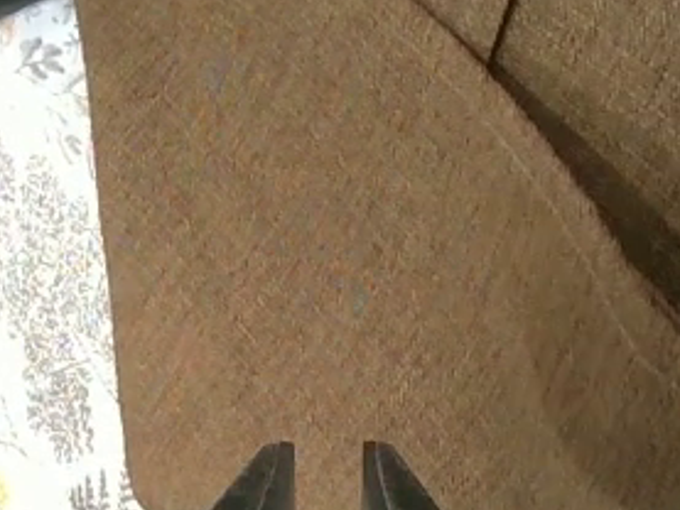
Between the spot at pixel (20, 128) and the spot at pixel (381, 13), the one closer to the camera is the spot at pixel (381, 13).
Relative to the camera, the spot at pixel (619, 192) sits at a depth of one hundred eighty millimetres.
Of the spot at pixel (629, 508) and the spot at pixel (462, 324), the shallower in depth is the spot at pixel (629, 508).
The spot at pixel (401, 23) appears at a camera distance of two hundred ten millimetres.
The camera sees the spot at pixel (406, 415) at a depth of two hundred ten millimetres.
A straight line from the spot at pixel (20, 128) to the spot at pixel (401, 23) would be two hundred five millimetres long.
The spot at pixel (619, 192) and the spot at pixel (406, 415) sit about sixty-seven millimetres from each other.
